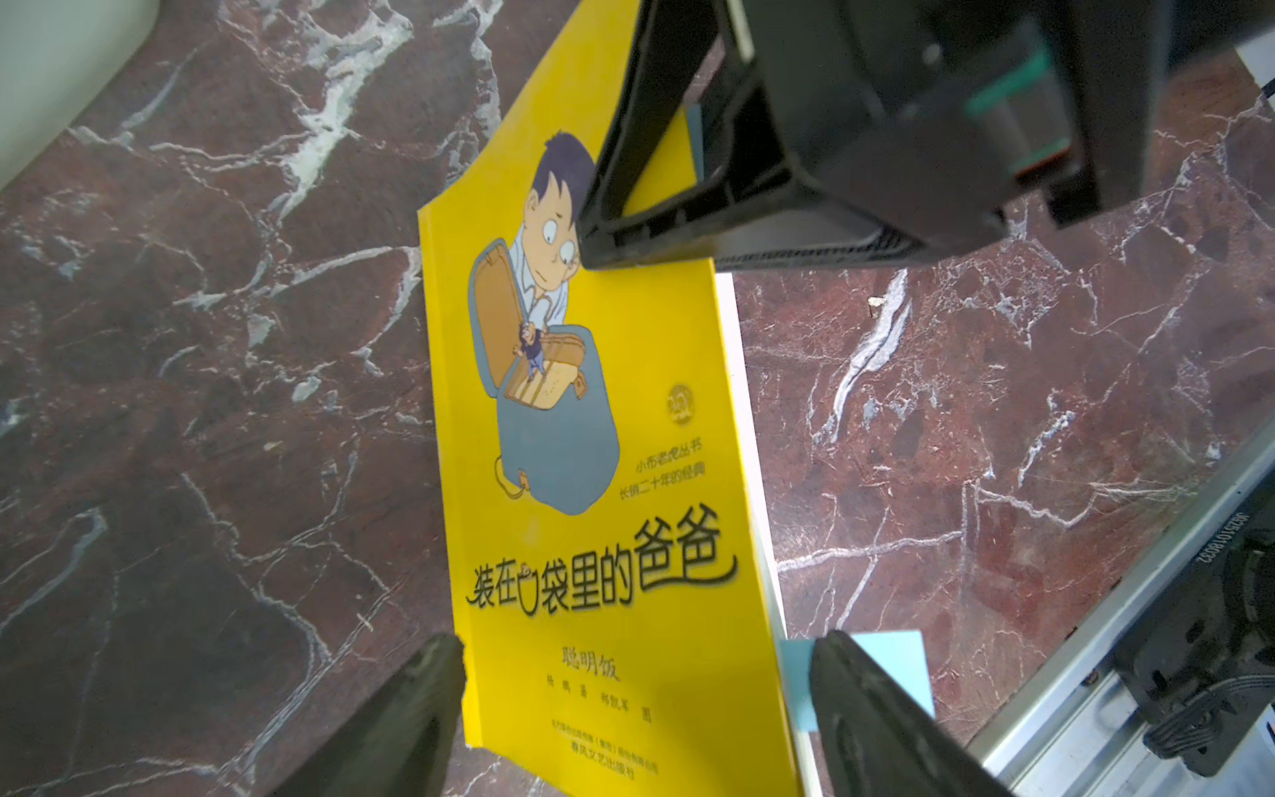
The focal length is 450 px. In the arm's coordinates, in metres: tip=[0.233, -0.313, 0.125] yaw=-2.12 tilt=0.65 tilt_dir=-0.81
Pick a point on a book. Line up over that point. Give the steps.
Book: pixel (586, 428)
Where the gripper would land: (625, 626)
Offset right in the image: about -0.009 m
Offset up in the image: about 0.047 m
Image right, in the arm's axes = (cos(yaw), sin(yaw)) = (cos(-2.12), sin(-2.12)) = (-0.522, -0.853)
Image up, in the arm's axes = (-sin(yaw), cos(yaw)) = (0.853, -0.522)
Move = offset right * image right + offset up * image up = -0.009 * (-0.522, -0.853) + 0.047 * (0.853, -0.522) = (0.045, -0.017) m
Goal = tip + move = (0.233, -0.313) + (0.045, -0.017) = (0.278, -0.330) m
Length of the move = sqrt(0.045^2 + (-0.017)^2) = 0.048 m
Lined up before moving (within 0.02 m)? 0.048 >= 0.02, so no
